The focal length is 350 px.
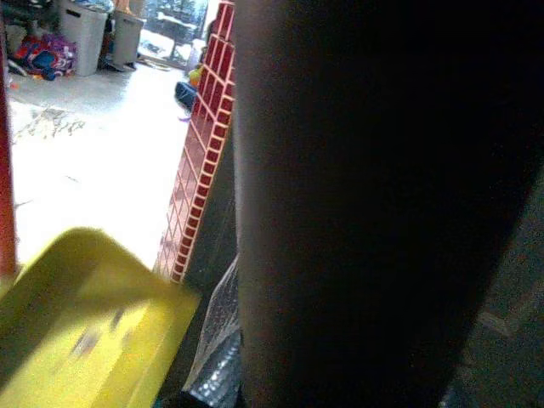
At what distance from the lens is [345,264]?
64 millimetres

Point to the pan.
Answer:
(86, 323)

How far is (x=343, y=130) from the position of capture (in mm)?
61

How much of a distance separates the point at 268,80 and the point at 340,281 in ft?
0.13

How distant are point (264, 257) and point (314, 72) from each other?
36 mm

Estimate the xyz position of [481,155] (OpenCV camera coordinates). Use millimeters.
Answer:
(36, -8, 60)

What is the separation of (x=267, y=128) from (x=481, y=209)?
0.04 meters

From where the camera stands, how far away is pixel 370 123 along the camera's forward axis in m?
0.06

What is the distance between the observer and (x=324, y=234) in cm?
6.4

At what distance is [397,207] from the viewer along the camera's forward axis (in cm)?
6.2

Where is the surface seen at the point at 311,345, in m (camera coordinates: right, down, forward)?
(0.008, 0.029, 0.068)

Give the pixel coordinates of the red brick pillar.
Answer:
(197, 161)

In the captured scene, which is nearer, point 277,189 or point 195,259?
point 277,189

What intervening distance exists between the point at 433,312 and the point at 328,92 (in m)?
0.04

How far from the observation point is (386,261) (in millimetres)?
63

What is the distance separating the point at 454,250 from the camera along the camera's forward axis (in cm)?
6.3

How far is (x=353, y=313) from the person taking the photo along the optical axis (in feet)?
0.21
